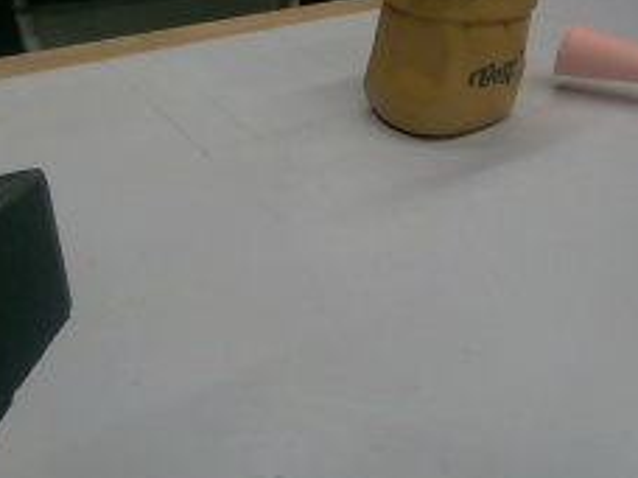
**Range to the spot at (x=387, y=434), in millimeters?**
167 millimeters.

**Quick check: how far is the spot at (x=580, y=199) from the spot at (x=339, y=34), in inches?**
9.8 inches.

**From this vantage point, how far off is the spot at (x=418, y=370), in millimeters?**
186 millimeters.

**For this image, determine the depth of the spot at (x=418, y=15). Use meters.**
0.280 meters.

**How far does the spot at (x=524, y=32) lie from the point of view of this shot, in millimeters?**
298 millimeters.

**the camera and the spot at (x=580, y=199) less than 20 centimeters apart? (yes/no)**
No.

